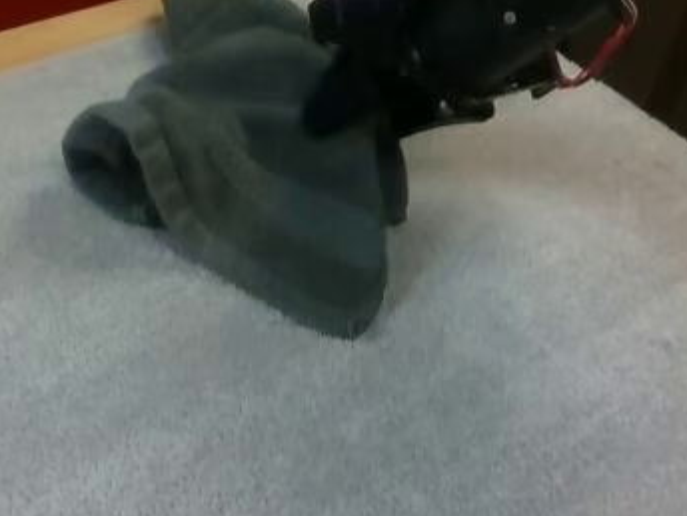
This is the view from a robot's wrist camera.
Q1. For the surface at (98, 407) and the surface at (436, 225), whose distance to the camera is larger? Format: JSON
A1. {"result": "surface at (436, 225)"}

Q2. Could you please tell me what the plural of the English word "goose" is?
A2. Geese

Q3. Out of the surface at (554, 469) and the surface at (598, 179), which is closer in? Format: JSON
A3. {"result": "surface at (554, 469)"}

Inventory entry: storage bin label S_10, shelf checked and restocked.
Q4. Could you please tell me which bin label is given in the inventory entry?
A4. The bin label given is S_10.

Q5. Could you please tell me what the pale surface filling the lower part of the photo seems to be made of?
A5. Soft, fuzzy fabric

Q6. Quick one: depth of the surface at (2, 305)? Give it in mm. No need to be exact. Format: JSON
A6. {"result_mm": 525}

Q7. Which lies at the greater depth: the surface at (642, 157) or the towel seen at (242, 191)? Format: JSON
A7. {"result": "surface at (642, 157)"}

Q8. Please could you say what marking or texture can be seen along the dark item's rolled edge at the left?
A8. A raised, hem-like band

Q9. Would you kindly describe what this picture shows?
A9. A black gripper is at a dark grey-green cloth that lies crumpled on a pale, fuzzy surface.

